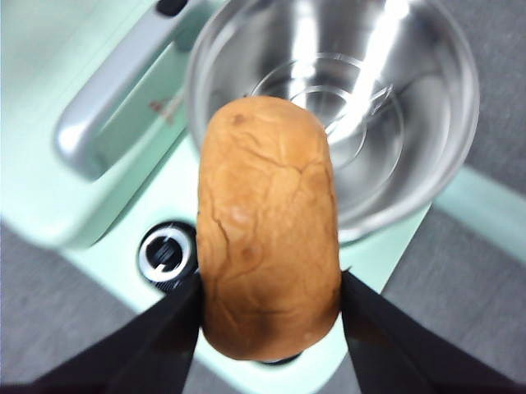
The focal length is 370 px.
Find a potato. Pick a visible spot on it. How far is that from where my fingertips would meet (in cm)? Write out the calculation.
Where the fingertips would meet: at (272, 284), depth ≈ 12.3 cm
Potato: at (270, 226), depth ≈ 10.5 cm
Ahead = object depth - fingertip depth = 10.5 - 12.3 = -1.8 cm
Right of the fingertips ≈ -0.1 cm
Down from the fingertips ≈ -2.1 cm
Distance = sqrt(ahead^2 + right^2 + down^2) = sqrt((-1.8)^2 + (-0.1)^2 + (-2.1)^2) = 2.8 cm
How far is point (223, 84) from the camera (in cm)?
22.0
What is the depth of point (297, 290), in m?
0.105
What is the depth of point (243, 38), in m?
0.216
